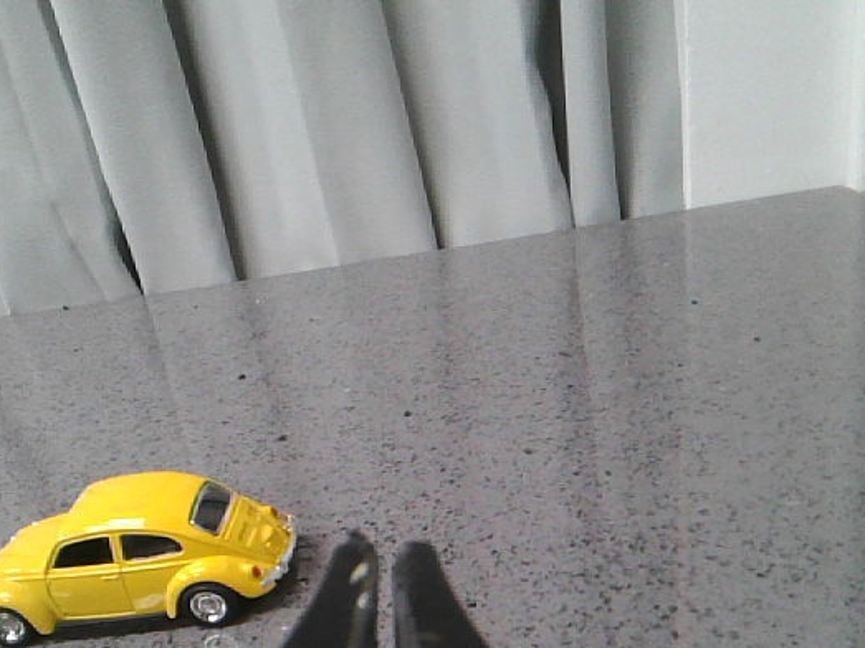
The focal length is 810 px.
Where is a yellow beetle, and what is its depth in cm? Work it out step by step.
Pixel: (169, 544)
Endpoints: (121, 476), (136, 614)
Apparent size = √((136 - 121)² + (614 - 476)²) = 139 px
True size ≈ 4.6 cm
Depth = focal length · true size / apparent size = 810 · 4.6 / 139 = 26.8 cm
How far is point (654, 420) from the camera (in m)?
0.335
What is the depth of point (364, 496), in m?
0.319
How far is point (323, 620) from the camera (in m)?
0.090
